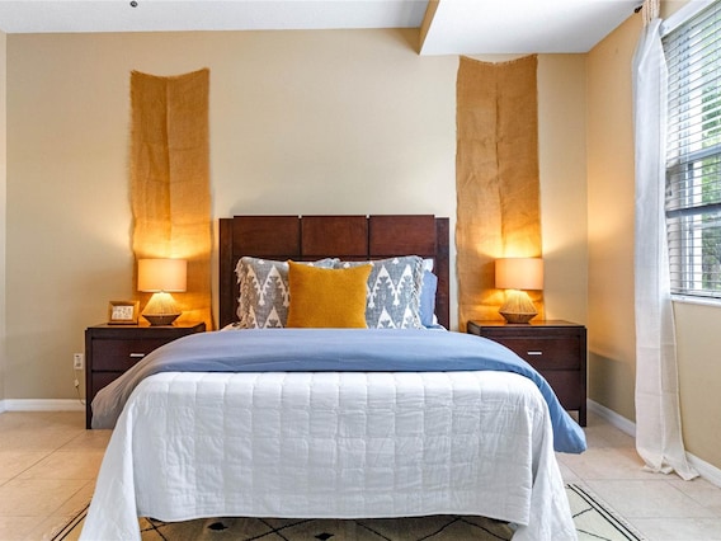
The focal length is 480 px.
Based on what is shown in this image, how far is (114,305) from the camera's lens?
10.6 ft

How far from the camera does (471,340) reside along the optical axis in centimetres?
200

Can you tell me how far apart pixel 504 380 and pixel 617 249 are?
1.98 m

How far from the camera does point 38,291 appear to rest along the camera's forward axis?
3438 millimetres

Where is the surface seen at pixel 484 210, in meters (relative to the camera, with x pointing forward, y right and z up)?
(3.57, 0.90, 0.44)

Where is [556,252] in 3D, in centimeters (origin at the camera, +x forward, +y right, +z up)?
(360, 144, 13)

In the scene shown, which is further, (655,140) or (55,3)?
(55,3)

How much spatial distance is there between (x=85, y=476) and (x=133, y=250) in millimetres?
1642

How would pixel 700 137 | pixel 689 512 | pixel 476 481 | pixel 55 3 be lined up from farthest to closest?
pixel 55 3 > pixel 700 137 > pixel 689 512 > pixel 476 481

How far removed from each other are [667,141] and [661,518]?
74.2 inches

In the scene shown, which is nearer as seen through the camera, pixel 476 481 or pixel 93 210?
pixel 476 481

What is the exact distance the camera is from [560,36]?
3342 mm

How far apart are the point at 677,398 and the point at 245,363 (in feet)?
7.19

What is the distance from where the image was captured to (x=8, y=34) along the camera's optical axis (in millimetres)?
3443

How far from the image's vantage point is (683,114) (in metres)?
2.63

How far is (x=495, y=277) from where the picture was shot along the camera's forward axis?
3.50m

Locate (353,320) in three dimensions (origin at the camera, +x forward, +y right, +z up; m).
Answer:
(2.60, -0.04, -0.27)

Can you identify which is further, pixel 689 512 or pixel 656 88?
pixel 656 88

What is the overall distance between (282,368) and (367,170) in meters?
2.11

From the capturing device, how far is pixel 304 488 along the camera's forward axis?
1.61m

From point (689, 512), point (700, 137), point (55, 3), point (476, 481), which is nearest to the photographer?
point (476, 481)

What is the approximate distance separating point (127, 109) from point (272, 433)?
9.55 feet

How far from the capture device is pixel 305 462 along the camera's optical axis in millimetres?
1603
